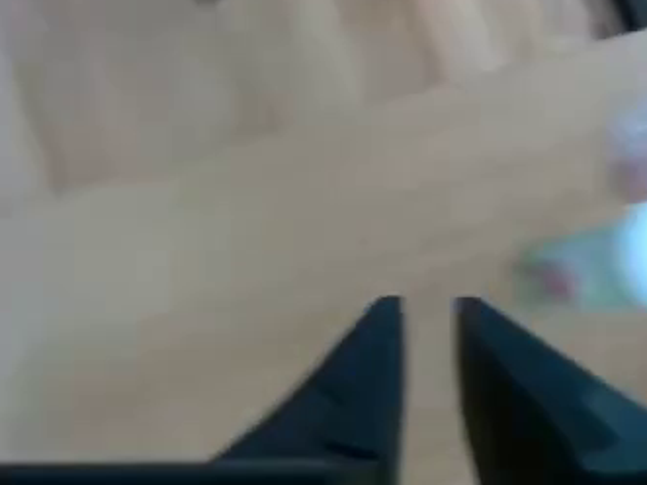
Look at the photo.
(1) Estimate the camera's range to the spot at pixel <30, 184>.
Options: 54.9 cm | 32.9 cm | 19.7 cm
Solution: 32.9 cm
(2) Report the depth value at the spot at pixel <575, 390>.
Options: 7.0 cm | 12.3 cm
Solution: 7.0 cm
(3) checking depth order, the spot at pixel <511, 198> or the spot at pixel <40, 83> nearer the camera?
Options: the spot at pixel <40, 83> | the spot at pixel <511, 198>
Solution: the spot at pixel <511, 198>
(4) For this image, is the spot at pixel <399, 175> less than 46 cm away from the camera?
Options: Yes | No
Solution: Yes
